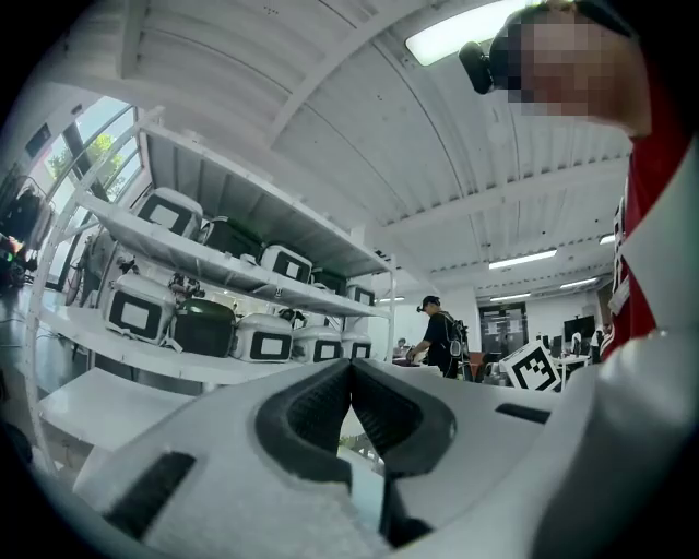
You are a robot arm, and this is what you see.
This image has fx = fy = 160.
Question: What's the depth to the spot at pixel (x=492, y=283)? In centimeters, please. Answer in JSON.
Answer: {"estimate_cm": 376.0}

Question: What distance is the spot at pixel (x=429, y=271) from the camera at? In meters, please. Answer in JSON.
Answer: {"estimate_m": 3.902}

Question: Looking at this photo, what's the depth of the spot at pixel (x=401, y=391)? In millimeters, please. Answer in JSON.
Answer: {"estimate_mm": 67}

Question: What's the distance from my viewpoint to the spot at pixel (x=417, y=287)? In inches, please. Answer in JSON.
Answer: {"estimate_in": 194.8}

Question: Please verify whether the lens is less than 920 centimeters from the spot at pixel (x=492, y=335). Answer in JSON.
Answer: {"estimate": true}

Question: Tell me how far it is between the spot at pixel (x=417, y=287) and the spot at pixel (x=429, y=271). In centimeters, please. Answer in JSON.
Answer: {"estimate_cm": 115.9}

